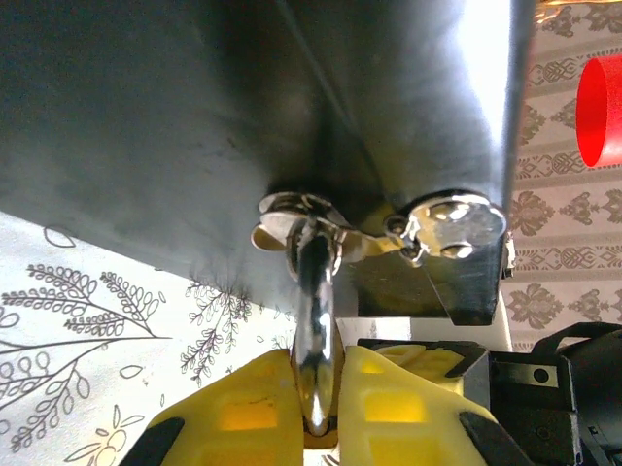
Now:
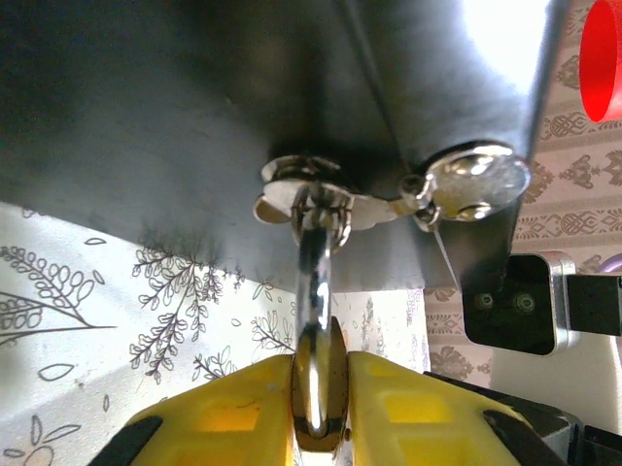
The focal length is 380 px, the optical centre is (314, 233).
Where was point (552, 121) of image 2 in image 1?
[553, 159]
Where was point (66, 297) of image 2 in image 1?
[140, 312]
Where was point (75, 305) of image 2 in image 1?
[145, 319]
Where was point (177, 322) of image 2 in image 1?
[215, 336]
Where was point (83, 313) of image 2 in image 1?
[150, 325]
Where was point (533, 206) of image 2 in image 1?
[533, 239]
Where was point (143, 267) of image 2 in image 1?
[193, 289]
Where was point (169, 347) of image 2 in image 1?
[209, 357]
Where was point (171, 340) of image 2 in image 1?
[210, 351]
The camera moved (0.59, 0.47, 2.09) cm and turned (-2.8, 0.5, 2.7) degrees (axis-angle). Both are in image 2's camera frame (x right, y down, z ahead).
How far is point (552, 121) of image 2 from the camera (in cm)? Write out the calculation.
Match in image 1: (553, 159)
Lens distortion: small
Corrected for the turn = (553, 159) rotated by (2.8, -0.5, -2.7) degrees = (547, 129)
Disparity in y = 129 - 121 = 8 px, too small to triangulate
Depth: about 53.8 cm
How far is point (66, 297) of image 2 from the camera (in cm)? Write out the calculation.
Match in image 1: (140, 312)
Lens distortion: small
Corrected for the turn = (140, 312) rotated by (2.8, -0.5, -2.7) degrees = (141, 301)
Disparity in x = 141 - 66 = 75 px
Pixels from centre = 141 - 314 = -173 px
Depth = (focal length * move right - pixels from centre * move ahead) / disparity = (380 * 0.59 - (-173) * 2.09) / 75 = (224.2 - (-361.57)) / 75 = 585.77 / 75 = 7.8 cm
